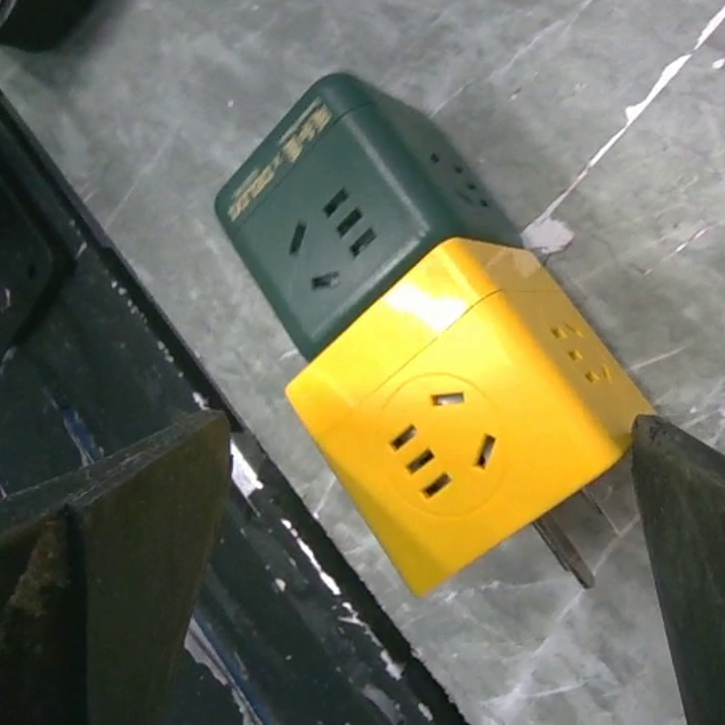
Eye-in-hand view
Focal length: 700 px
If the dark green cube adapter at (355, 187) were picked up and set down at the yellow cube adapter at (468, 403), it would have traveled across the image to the right.
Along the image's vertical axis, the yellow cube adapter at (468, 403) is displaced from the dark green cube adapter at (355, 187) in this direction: down.
